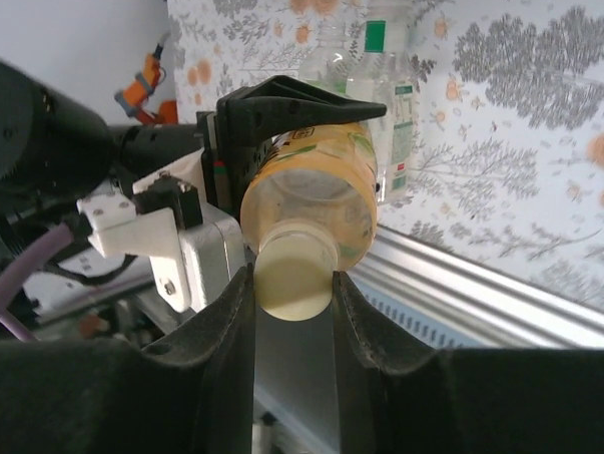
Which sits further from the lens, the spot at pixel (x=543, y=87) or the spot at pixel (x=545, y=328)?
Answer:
the spot at pixel (x=545, y=328)
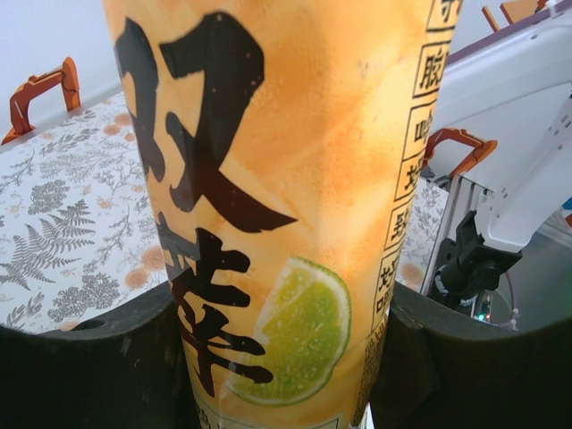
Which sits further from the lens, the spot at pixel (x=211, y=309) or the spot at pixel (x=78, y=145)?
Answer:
the spot at pixel (x=78, y=145)
